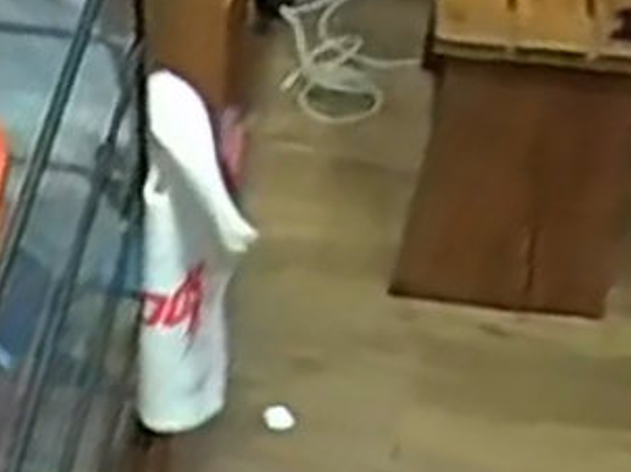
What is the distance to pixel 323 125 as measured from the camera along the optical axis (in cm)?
240.1

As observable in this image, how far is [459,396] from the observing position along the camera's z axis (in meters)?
2.080

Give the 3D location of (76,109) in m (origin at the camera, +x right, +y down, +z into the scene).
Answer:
(-0.277, -0.147, 1.823)

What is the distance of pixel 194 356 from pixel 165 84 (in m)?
0.317

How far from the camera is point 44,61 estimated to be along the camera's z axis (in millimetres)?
1613

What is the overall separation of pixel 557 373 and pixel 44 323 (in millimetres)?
687

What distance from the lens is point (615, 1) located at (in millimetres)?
2151

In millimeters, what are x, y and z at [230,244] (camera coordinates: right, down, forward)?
(-88, 9, 1636)

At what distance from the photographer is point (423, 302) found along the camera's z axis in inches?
84.48

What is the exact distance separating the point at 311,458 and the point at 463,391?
0.791ft

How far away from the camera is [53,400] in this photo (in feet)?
6.206

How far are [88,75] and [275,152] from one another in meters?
0.549

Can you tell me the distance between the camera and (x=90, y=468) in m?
1.891

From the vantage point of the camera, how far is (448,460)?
6.500 feet

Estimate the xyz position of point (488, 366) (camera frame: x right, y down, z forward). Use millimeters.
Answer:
(226, 172, 2109)

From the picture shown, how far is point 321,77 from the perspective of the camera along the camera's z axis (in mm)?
2458

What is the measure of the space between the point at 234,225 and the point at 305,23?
983mm
